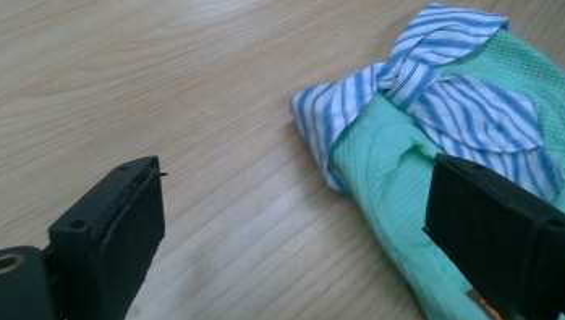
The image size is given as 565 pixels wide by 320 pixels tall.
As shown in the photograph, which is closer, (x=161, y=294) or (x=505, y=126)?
(x=161, y=294)

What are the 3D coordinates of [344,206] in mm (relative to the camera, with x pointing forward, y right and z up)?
(169, 29, -22)

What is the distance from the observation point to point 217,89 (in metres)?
0.188

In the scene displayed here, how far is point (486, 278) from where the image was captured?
0.267 ft

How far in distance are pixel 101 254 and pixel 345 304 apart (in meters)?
0.114

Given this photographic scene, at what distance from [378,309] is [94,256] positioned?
0.125 meters

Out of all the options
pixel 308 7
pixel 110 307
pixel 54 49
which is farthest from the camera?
pixel 308 7

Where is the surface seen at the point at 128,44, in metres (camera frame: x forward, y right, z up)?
(0.193, -0.088, 0.066)

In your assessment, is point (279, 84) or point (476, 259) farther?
point (279, 84)

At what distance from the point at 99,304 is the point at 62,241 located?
14 mm

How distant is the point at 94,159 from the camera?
0.162 meters

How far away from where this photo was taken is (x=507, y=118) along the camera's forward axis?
0.578ft

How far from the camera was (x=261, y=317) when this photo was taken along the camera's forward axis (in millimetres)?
144

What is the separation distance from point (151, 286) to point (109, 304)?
0.085m

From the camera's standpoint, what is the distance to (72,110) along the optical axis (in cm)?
17.2

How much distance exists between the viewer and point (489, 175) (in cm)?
8.7

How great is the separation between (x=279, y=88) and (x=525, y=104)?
0.405ft

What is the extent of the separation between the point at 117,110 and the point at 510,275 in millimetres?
172

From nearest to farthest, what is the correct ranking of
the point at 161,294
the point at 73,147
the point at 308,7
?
the point at 161,294
the point at 73,147
the point at 308,7

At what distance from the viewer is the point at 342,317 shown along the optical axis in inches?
5.84

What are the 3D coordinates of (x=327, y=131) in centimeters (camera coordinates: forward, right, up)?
(15.6, 1.9, 1.2)

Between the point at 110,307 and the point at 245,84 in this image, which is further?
the point at 245,84

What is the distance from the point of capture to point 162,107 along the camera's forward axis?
0.179m
